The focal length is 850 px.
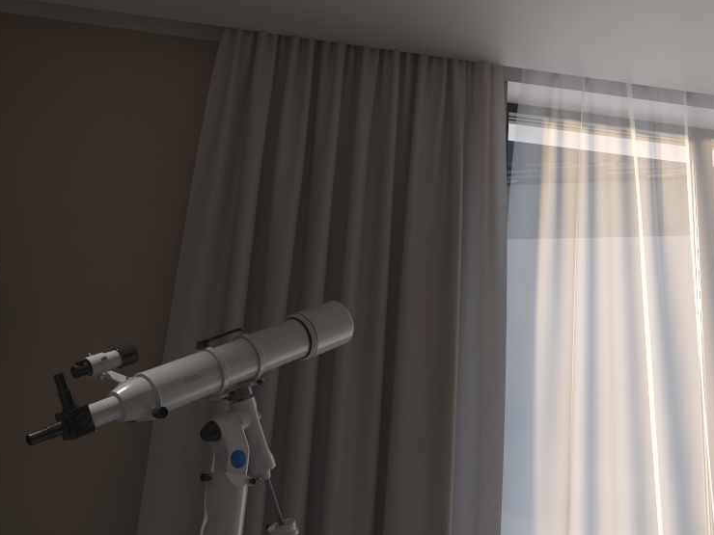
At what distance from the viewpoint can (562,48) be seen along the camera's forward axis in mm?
2912

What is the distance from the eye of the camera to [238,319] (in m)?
2.61

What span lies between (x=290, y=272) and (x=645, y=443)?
125 centimetres

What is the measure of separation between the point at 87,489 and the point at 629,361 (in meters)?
1.73

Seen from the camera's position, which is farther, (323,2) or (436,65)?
(436,65)

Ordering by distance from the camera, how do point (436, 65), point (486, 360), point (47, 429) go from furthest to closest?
point (436, 65)
point (486, 360)
point (47, 429)

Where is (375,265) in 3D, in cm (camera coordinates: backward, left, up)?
(-272, -6, 1)

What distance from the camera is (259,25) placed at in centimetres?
299

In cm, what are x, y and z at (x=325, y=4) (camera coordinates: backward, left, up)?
(-284, 10, 86)

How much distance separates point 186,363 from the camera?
1858 millimetres

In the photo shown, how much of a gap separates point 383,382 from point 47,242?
1.15m

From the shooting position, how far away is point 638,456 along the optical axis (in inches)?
103

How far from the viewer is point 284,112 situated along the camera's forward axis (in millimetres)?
2894

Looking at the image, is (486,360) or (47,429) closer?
(47,429)

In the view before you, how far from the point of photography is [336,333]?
214cm

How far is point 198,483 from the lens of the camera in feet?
8.13

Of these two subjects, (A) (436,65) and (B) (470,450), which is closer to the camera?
(B) (470,450)

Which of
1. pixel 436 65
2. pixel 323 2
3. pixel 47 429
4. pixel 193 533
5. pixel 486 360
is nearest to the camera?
pixel 47 429

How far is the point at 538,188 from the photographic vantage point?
2.92 m

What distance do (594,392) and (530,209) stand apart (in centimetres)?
66

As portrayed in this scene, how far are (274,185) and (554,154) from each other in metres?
1.00

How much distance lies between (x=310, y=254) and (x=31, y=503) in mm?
1086

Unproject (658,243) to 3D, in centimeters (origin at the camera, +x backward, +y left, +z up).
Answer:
(-290, -106, 9)
